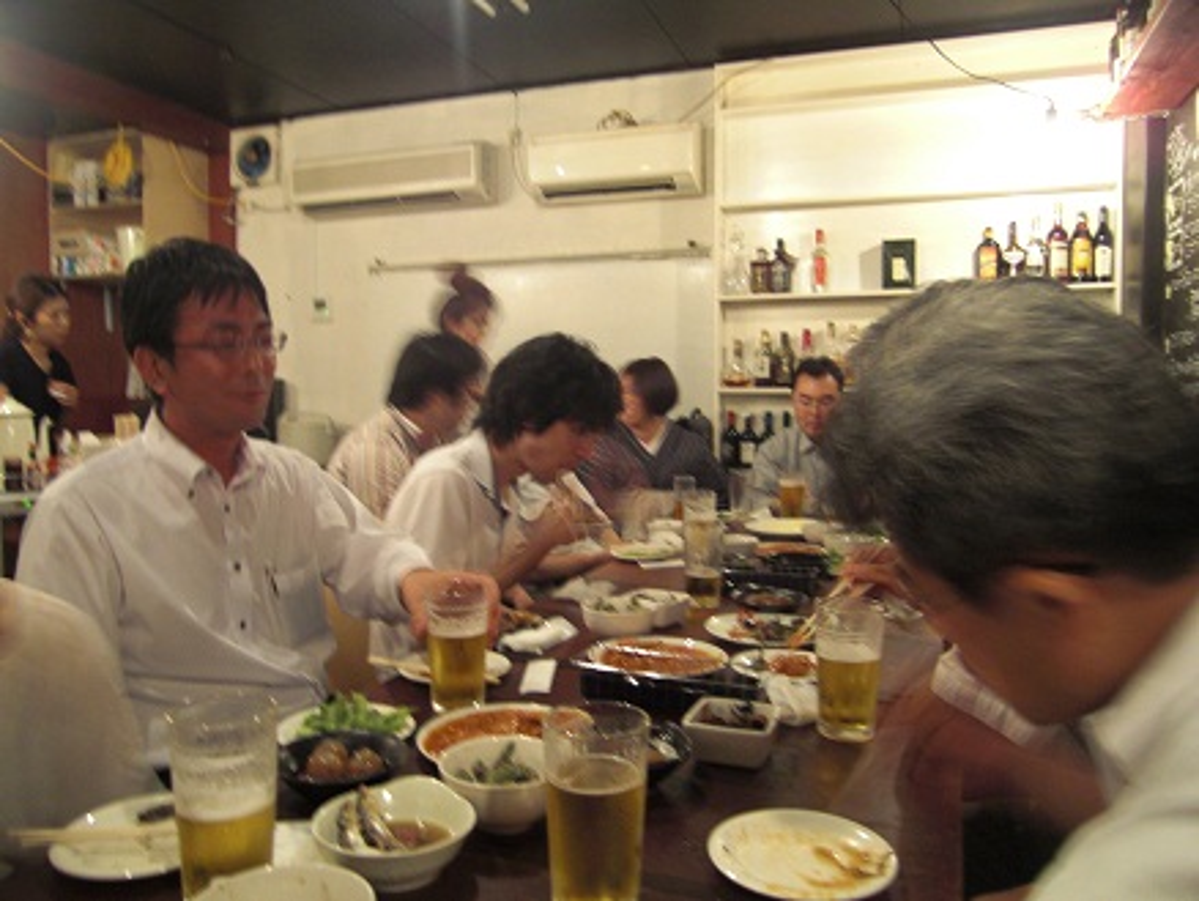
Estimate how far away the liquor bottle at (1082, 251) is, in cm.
394.3
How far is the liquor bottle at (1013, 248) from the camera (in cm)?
389.4
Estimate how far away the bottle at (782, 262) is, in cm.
433.5
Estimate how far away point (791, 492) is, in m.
2.938
